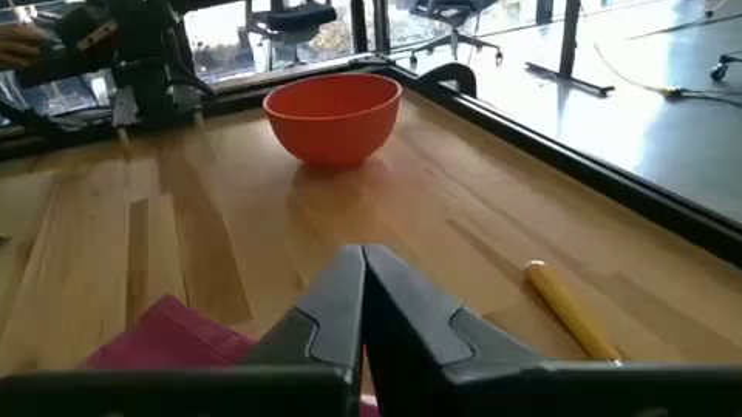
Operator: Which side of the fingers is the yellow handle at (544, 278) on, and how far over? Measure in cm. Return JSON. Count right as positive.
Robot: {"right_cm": 14.7}
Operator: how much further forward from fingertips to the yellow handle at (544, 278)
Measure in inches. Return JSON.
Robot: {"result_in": 8.0}
